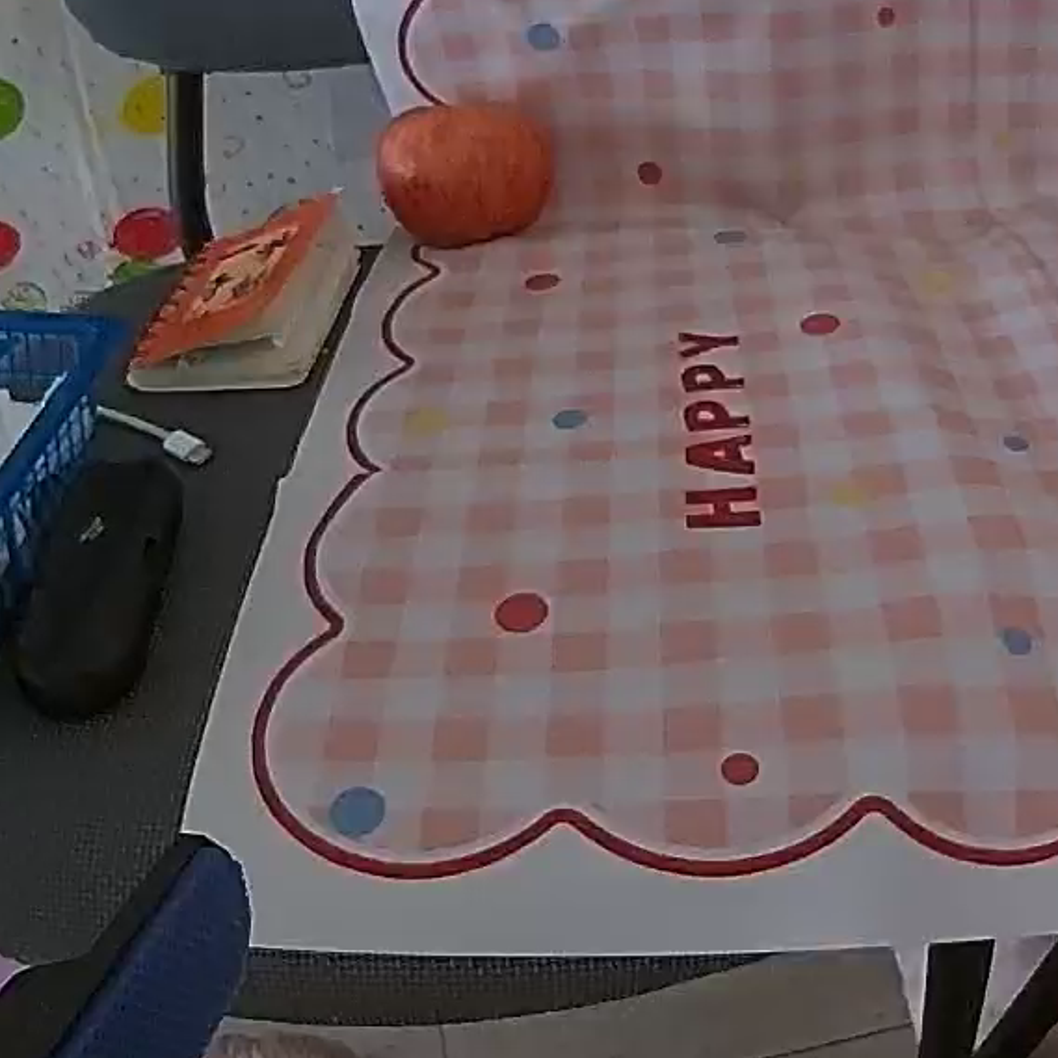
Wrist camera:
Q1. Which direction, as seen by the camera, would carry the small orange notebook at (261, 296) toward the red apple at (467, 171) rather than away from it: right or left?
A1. Right.

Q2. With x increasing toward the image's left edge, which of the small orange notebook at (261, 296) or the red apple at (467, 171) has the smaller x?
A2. The red apple.

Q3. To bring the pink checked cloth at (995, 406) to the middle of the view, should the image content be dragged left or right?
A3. Left.

